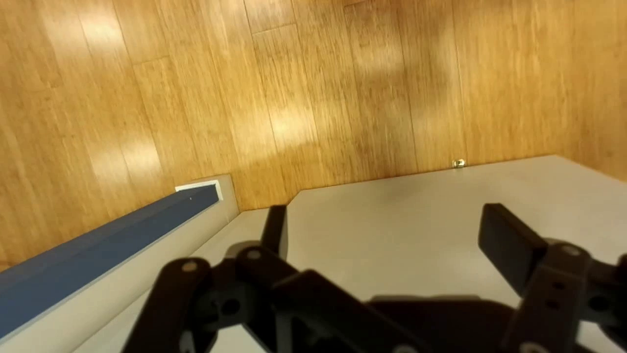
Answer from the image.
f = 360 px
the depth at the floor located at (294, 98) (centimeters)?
112 centimeters

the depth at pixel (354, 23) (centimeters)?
104 centimeters

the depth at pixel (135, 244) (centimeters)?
78 centimeters

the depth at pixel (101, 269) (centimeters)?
68 centimeters

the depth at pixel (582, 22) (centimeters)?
94 centimeters

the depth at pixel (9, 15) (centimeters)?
124 centimeters

